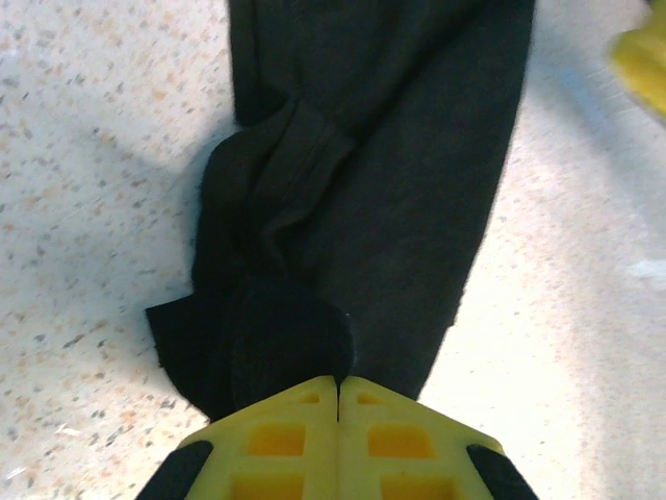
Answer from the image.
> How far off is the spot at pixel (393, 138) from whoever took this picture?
Roughly 8 inches.
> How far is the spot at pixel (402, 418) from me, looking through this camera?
3 inches from the camera.
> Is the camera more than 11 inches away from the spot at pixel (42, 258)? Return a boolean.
false
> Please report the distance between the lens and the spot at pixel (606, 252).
The spot at pixel (606, 252) sits about 17 inches away.
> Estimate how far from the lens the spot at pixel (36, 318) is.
Somewhere near 5 inches.
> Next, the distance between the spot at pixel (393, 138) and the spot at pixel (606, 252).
14 inches or so.
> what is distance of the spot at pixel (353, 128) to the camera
It's roughly 8 inches from the lens.
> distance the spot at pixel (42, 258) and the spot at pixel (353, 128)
My estimate is 6 inches.
